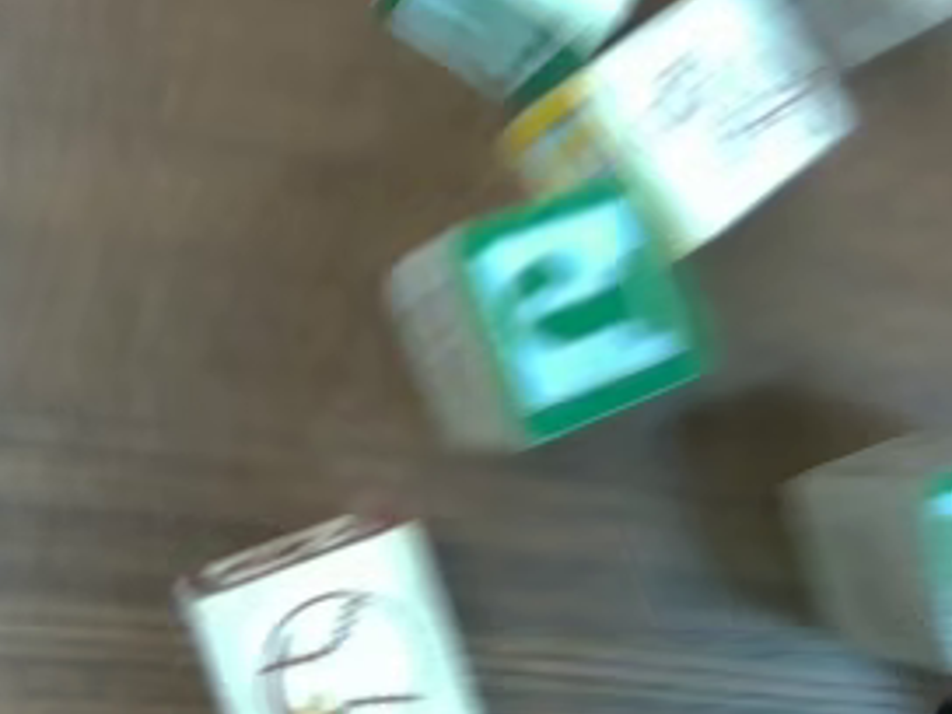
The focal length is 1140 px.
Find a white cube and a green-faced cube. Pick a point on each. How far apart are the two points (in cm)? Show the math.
White cube: pixel (316, 610), depth ≈ 13.7 cm
Green-faced cube: pixel (544, 306), depth ≈ 14.7 cm
Offset in the image plane ≈ 4.7 cm
Depth offset = 14.7 − 13.7 = 1.0 cm
Distance = √(offset in the image plane² + depth offset²) = √(4.7² + 1.0²) = 4.8 cm
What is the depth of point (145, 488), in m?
0.161
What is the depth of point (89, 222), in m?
0.162
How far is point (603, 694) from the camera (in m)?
0.177
